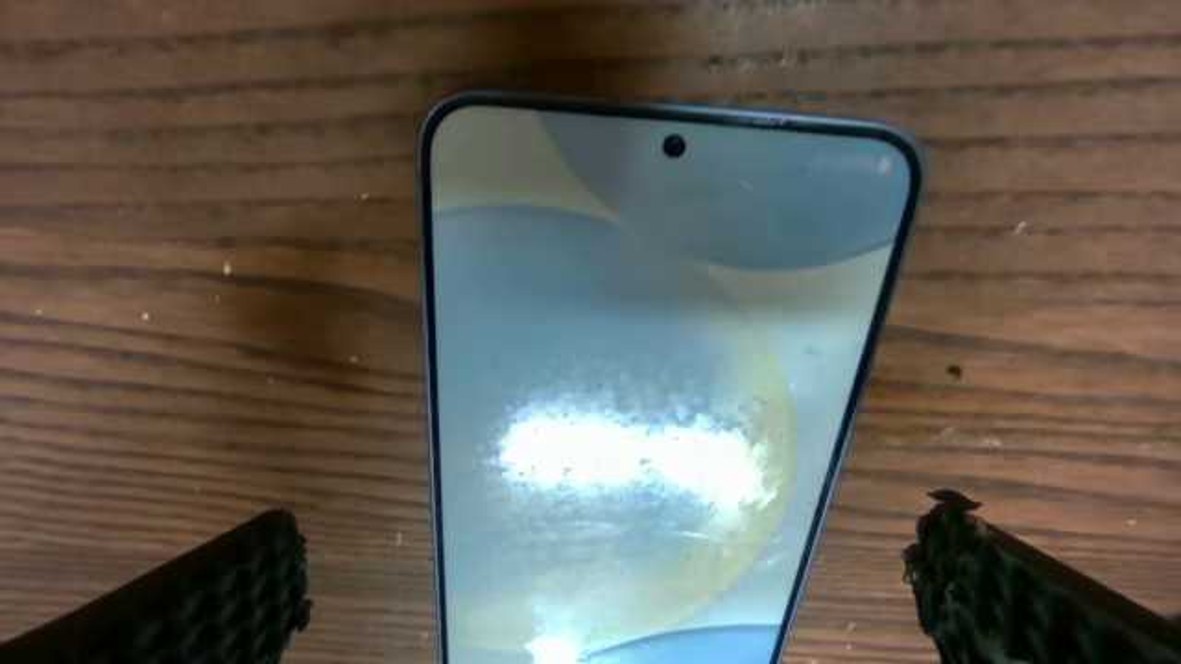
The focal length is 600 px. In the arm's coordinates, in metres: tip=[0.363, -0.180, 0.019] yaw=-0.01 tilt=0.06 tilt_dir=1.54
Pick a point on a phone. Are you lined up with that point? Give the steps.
Phone: at (628, 369)
Going straight down, the gripper lands at: (587, 473)
Gap right in the image ≈ 0.008 m
Gap up in the image ≈ 0.022 m
Image right, in the arm's axes = (cos(yaw), sin(yaw)) = (cos(-0.01), sin(-0.01)) = (1.000, -0.010)
Image up, in the arm's axes = (-sin(yaw), cos(yaw)) = (0.010, 1.000)
Move = gap right * image right + gap up * image up = 0.008 * (1.000, -0.010) + 0.022 * (0.010, 1.000) = (0.008, 0.022) m
Goal = tip + move = (0.363, -0.180) + (0.008, 0.022) = (0.371, -0.158) m
Distance to move = sqrt(0.008^2 + 0.022^2) = 0.023 m
Lined up (within 0.02 m)? 0.023 >= 0.02, so no
